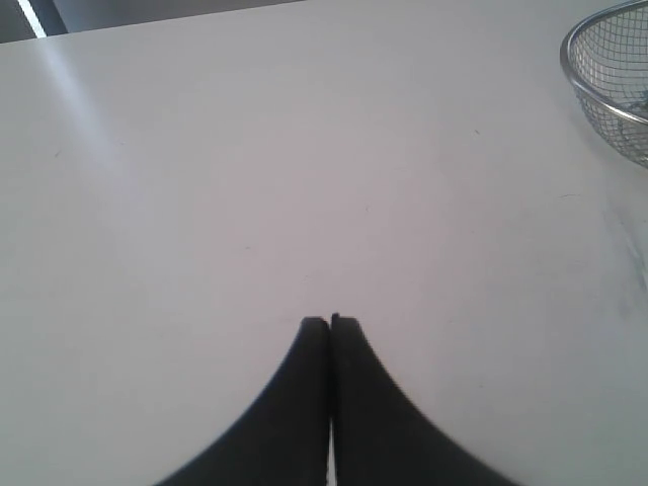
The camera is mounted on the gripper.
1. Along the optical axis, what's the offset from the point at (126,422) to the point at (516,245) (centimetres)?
5.6 cm
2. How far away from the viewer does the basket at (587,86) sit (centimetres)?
30.2 cm
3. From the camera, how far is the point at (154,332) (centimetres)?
28.8 cm
